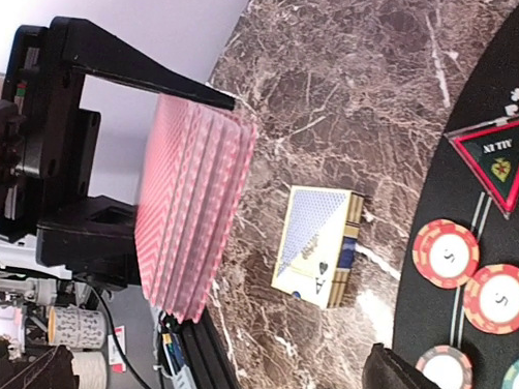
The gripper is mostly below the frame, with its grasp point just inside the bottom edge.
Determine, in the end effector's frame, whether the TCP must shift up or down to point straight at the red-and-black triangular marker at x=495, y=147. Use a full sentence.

In the gripper's frame, pointing straight at the red-and-black triangular marker at x=495, y=147 requires the gripper to move up.

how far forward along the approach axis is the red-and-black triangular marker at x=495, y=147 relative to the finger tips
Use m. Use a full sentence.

The remaining forward travel before the fingers are even with the red-and-black triangular marker at x=495, y=147 is 0.103 m.

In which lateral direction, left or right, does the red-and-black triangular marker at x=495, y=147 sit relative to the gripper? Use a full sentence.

With the gripper as reference, the red-and-black triangular marker at x=495, y=147 sits to the right.

